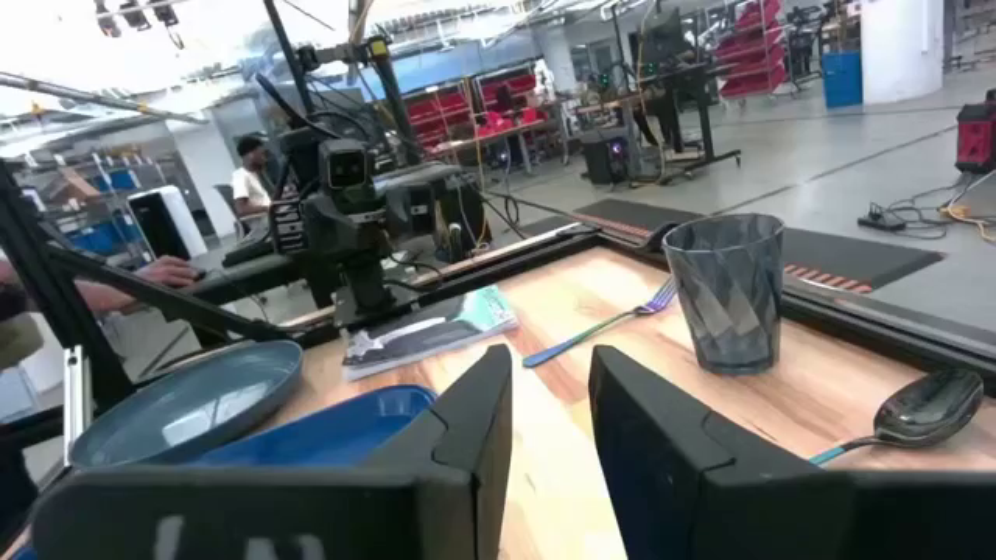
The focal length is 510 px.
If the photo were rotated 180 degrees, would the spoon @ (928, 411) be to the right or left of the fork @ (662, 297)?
Left.
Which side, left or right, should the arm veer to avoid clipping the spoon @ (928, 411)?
Left.
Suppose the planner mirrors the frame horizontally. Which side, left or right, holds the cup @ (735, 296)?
Left.
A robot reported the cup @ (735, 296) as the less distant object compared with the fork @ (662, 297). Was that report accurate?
Yes.
